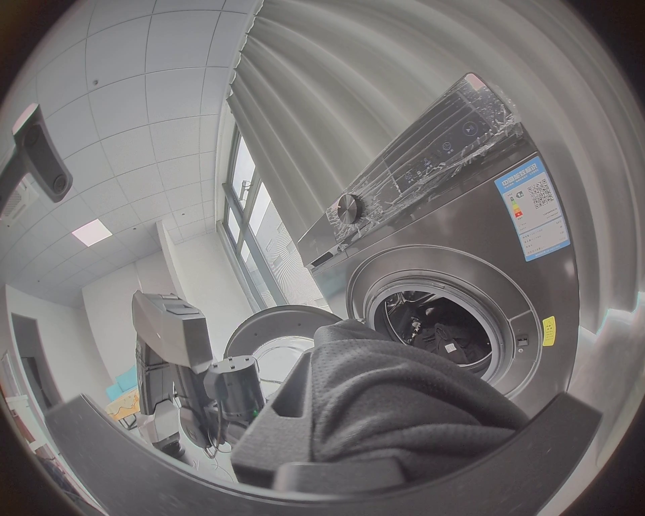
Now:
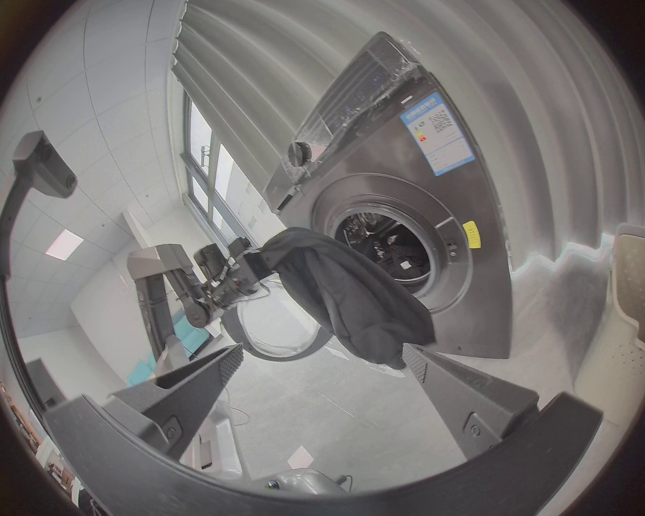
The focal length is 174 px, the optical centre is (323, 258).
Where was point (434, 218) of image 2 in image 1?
[508, 308]
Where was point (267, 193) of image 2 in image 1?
[302, 244]
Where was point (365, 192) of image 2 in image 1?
[427, 267]
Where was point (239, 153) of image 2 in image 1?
[278, 195]
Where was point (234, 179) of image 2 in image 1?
[268, 217]
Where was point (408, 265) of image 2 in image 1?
[453, 348]
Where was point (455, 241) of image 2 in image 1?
[527, 337]
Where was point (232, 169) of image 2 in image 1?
[268, 207]
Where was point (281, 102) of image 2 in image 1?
[327, 150]
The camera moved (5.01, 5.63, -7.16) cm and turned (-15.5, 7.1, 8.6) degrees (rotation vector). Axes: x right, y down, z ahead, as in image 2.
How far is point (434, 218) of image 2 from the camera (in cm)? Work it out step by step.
In image 1: (508, 308)
Lens distortion: too large to triangulate
Estimated depth ≈ 28.4 cm
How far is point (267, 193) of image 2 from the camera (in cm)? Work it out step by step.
In image 1: (302, 244)
Lens distortion: small
With the camera's turn undone = (302, 244) rotated by (15.5, -7.1, -8.6) degrees = (272, 199)
Parallax in y = 199 − 193 = 6 px, too small to triangulate
Estimated depth ≈ 56.9 cm
